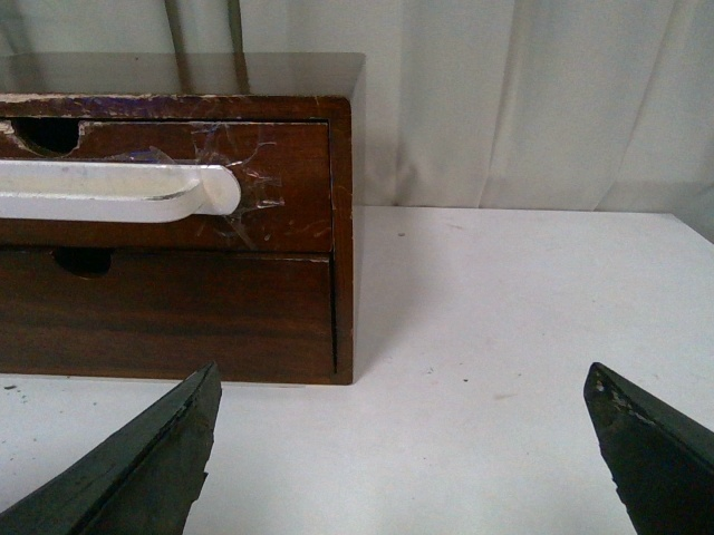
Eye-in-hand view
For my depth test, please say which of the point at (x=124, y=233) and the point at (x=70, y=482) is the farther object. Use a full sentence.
Of the point at (x=124, y=233) and the point at (x=70, y=482), the more distant from the viewpoint is the point at (x=124, y=233).
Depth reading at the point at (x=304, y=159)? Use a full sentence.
The distance between the lens and the point at (x=304, y=159) is 9.8 inches.
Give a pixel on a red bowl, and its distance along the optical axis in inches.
I can't find the red bowl in this picture.
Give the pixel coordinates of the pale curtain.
(x=536, y=100)
